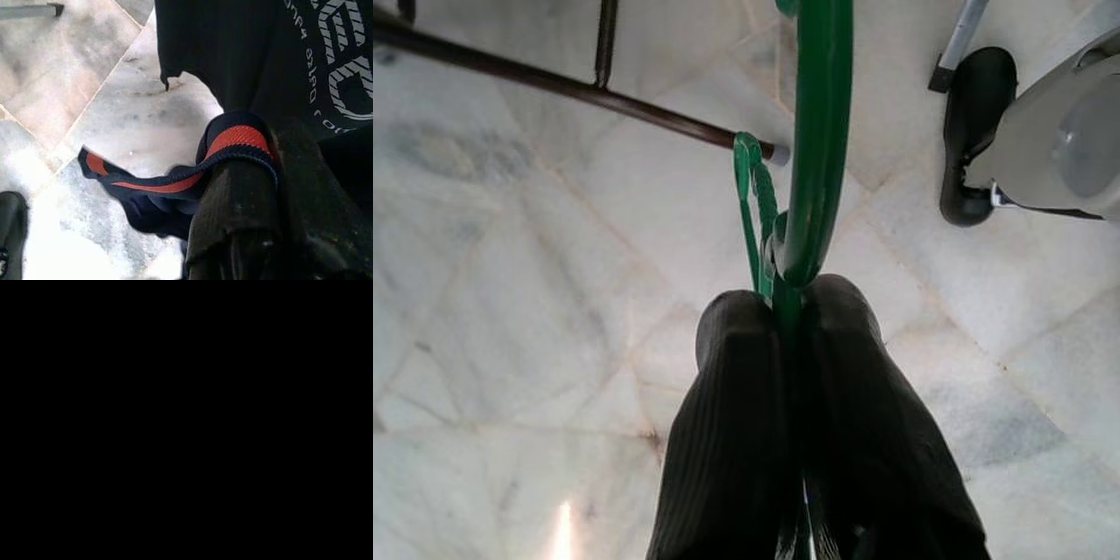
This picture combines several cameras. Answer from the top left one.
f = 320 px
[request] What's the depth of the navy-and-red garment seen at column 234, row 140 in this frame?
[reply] 7.2 cm
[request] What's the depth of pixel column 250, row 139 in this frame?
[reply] 7.2 cm
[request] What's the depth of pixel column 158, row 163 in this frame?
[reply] 68.3 cm
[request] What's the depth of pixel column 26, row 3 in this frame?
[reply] 74.7 cm
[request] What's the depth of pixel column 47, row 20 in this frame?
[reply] 74.1 cm
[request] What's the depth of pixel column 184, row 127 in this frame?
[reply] 69.8 cm
